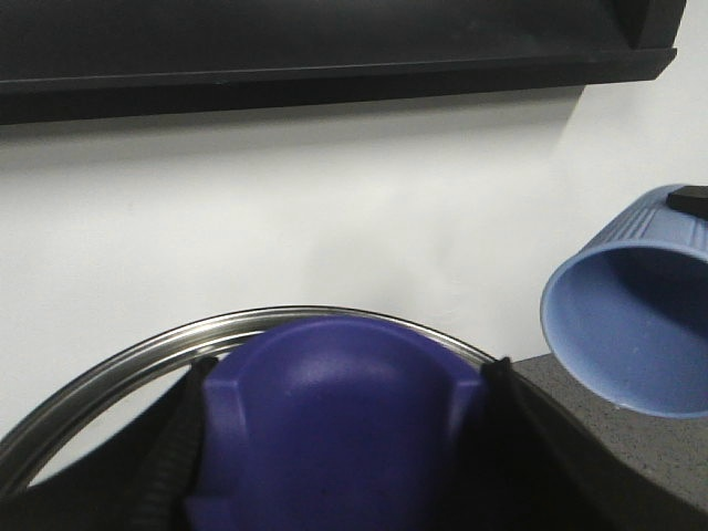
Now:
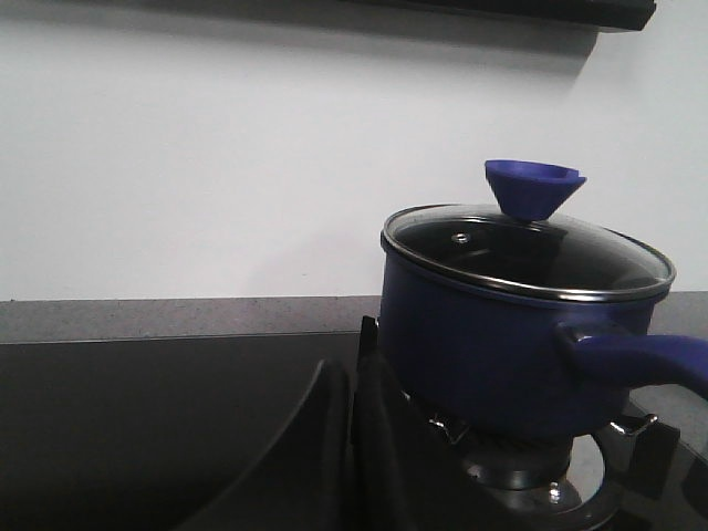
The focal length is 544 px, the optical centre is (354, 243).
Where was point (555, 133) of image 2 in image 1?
[543, 191]
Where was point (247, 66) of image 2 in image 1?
[129, 192]
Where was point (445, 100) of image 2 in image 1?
[406, 180]
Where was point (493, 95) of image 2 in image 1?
[467, 163]
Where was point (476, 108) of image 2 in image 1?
[445, 183]
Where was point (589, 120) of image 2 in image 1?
[582, 169]
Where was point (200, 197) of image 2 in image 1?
[96, 358]
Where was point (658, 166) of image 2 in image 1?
hidden
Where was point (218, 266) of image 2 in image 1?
hidden
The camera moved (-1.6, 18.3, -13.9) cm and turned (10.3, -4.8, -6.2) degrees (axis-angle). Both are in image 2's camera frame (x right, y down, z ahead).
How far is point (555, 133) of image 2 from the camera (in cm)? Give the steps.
Same point in image 1: (543, 191)
Lens distortion: small
Without the rotation = (543, 191) rotated by (-10.3, 4.8, 6.2) degrees = (596, 313)
Parallax in y = 313 - 133 = 180 px
Pixels from centre = 313 - 243 = 70 px
Depth = (focal length * move down - pixels from centre * move ahead) / parallax = (544 * 18.3 - 70 * (-13.9)) / 180 = (9955.2 - (-973)) / 180 = 10928.2 / 180 = 60.7 cm
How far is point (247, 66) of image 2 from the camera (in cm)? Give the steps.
Same point in image 1: (129, 192)
Lens distortion: small
Without the rotation = (129, 192) rotated by (-10.3, 4.8, 6.2) degrees = (183, 269)
Parallax in y = 269 - 66 = 203 px
Pixels from centre = 269 - 243 = 26 px
Depth = (focal length * move down - pixels from centre * move ahead) / parallax = (544 * 18.3 - 26 * (-13.9)) / 203 = (9955.2 - (-361.4)) / 203 = 10316.6 / 203 = 50.8 cm
